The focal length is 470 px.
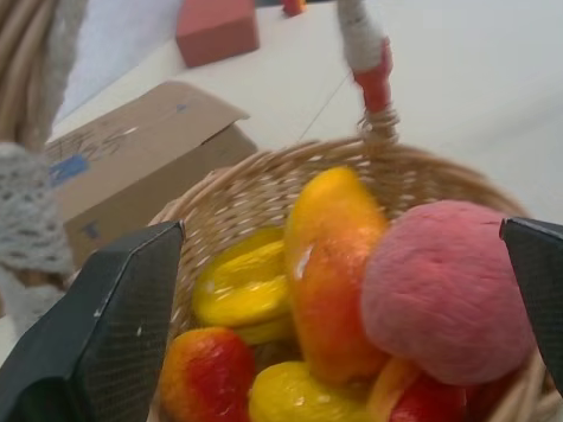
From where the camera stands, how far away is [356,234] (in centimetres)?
22.0

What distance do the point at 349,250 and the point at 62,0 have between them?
158 millimetres

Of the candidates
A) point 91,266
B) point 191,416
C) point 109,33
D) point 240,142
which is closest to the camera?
point 91,266

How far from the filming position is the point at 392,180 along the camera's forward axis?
26.6cm

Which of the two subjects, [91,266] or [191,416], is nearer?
[91,266]

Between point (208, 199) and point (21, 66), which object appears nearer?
point (21, 66)

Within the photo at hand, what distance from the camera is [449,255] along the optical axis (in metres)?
0.159

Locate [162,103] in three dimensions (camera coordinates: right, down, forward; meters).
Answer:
(-0.130, -0.118, 0.515)

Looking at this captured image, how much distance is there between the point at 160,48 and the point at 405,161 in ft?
2.162

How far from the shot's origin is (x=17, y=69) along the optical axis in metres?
0.084

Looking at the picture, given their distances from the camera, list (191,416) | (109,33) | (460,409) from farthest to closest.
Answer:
(109,33) → (191,416) → (460,409)

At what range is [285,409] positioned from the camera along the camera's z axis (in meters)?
0.213

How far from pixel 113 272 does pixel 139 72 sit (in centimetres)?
73.1

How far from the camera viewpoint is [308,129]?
472 mm

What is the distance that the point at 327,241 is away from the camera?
0.225 m

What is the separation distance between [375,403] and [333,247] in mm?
70

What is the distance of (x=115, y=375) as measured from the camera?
0.066 metres

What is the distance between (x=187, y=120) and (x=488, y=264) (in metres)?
0.365

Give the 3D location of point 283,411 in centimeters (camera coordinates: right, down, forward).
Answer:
(0.1, 9.1, 21.3)

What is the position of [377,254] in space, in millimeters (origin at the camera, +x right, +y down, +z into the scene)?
(38, 17, 184)

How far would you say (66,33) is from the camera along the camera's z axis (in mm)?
87

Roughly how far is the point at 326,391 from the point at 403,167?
12.3 centimetres

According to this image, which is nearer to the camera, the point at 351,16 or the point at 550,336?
the point at 550,336
